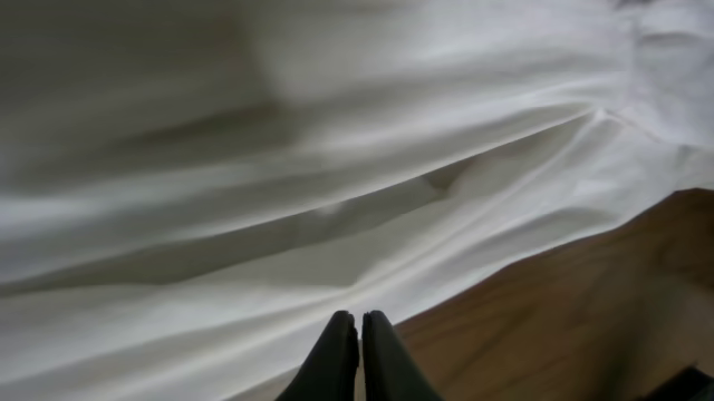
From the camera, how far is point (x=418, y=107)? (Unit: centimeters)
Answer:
14.2 cm
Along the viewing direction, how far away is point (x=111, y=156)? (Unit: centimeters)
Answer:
10.8 cm
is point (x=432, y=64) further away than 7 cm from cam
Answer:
Yep
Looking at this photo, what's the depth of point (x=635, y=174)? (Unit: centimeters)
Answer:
22.3 cm
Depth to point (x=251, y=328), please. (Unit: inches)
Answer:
5.6 in
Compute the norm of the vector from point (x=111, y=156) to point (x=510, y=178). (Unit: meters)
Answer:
0.156 m
